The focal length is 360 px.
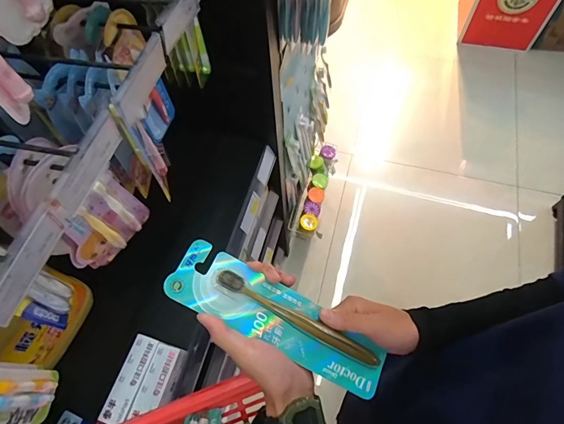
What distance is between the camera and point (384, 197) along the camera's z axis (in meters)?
1.703

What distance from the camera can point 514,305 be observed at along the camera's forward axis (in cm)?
37.1

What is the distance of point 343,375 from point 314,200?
1.079m

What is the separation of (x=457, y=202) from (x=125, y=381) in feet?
5.202

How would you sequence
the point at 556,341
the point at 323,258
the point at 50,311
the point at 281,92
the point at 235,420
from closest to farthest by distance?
the point at 556,341, the point at 50,311, the point at 235,420, the point at 281,92, the point at 323,258

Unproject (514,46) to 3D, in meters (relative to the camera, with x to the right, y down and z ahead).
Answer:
(1.323, -0.939, 2.060)

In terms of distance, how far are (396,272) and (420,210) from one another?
12.32 inches

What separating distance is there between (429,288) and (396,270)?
157mm

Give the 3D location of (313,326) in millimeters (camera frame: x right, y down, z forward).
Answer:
(32, 113, 361)

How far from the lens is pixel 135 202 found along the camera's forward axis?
1.738ft

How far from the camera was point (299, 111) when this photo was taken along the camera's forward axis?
3.427 ft

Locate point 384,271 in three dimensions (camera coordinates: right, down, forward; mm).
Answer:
(459, 268, 1625)

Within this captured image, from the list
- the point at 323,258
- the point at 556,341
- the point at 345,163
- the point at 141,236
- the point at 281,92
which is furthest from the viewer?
the point at 345,163

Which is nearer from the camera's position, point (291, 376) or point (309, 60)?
point (291, 376)

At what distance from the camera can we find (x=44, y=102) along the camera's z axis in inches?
17.01

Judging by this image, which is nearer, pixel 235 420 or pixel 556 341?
pixel 556 341

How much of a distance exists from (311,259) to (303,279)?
0.309 feet

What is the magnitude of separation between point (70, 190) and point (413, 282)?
1.536 meters

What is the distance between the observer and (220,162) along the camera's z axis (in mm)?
1006

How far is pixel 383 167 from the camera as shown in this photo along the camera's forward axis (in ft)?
6.021

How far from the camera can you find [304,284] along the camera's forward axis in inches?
60.60

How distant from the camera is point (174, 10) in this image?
1.377 feet

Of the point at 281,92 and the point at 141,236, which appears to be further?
the point at 141,236
